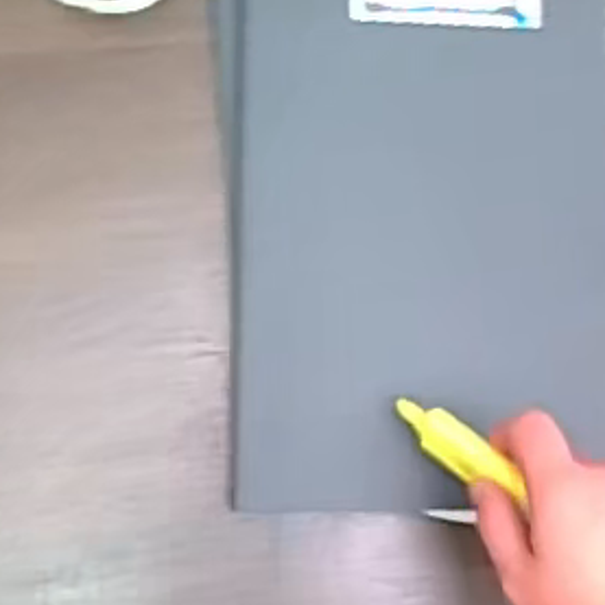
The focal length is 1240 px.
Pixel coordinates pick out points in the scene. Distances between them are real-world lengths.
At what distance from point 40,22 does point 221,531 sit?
0.31m

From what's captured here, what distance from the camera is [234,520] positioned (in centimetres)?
70.2

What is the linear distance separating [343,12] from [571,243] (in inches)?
7.39

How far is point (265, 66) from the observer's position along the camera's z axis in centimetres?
71.3

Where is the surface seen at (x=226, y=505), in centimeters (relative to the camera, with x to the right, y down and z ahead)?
(-4.3, 11.4, 70.0)

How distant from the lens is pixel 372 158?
0.72 meters

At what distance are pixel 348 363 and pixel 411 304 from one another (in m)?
0.05

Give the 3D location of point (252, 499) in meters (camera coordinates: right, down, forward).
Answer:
(-0.028, 0.111, 0.701)

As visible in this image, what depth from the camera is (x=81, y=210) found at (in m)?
0.73

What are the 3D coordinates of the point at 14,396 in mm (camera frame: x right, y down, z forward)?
(-167, 54, 722)

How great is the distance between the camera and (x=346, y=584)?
714 mm

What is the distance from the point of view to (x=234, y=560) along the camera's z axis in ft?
2.30

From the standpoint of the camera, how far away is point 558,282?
717 millimetres

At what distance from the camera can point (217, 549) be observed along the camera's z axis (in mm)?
700

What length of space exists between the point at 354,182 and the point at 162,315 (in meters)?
0.14

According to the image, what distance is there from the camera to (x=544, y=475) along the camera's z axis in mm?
577

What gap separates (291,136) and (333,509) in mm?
216

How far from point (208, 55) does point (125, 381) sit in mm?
196
